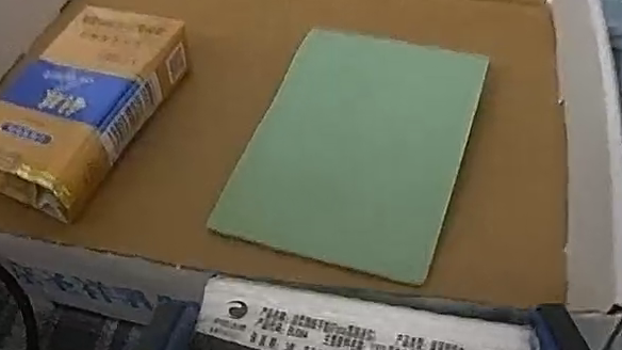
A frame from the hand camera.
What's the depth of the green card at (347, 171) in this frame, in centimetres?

21.0 centimetres

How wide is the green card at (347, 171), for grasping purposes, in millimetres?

69 millimetres

